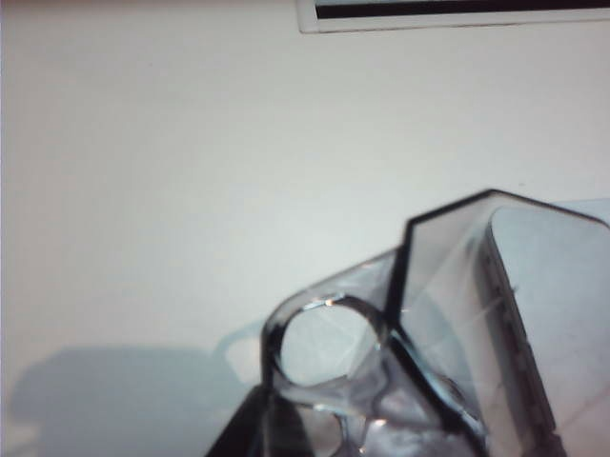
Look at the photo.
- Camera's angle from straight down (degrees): 31
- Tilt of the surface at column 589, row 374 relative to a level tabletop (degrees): 0
